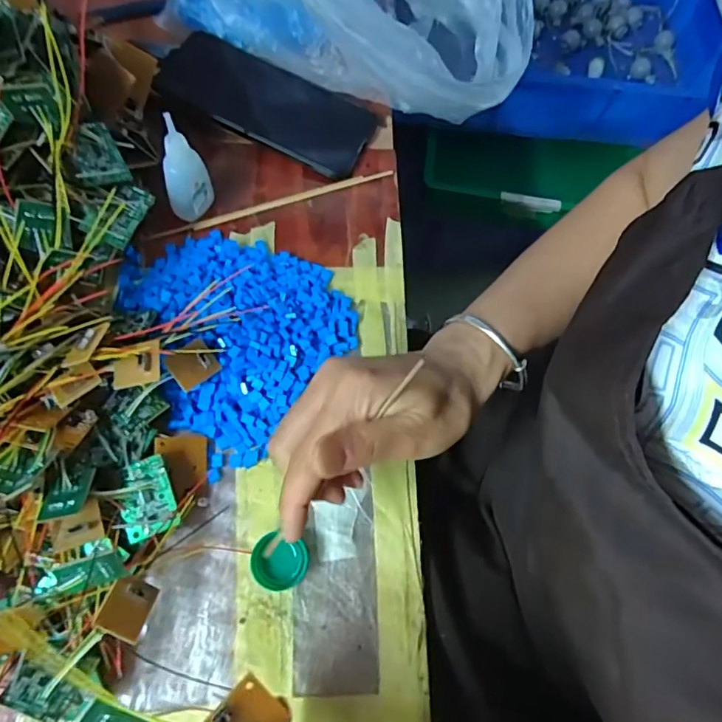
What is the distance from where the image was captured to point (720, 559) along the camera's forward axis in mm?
175

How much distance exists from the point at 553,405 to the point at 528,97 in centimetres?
74.4

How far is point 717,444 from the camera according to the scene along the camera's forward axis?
0.591ft

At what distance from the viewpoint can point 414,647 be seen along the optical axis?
293 millimetres

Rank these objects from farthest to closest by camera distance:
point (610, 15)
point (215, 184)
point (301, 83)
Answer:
point (610, 15) > point (301, 83) > point (215, 184)

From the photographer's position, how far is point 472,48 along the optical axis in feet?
1.583

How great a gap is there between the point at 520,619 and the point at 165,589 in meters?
0.223

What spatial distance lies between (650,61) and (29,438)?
3.876 ft

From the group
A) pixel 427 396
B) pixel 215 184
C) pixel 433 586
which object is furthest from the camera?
pixel 215 184

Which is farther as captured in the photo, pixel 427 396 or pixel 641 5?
pixel 641 5

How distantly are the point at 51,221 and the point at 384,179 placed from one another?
24.7cm

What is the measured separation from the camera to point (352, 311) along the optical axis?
36.7 centimetres

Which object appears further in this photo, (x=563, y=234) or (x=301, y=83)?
(x=301, y=83)

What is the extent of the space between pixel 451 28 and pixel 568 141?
0.511 meters

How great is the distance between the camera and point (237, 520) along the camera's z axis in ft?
1.023

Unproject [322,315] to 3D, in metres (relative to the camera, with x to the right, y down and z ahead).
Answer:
(-0.027, -0.032, 0.357)

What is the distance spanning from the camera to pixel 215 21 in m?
0.458

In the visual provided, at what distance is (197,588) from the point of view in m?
0.296

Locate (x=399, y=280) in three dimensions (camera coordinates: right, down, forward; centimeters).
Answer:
(2.9, -6.1, 38.5)

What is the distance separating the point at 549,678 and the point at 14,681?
0.980ft

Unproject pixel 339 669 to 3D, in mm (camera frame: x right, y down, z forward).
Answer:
(-12, 172, 285)

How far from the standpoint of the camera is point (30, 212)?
296 mm

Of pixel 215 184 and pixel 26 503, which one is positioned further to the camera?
pixel 215 184
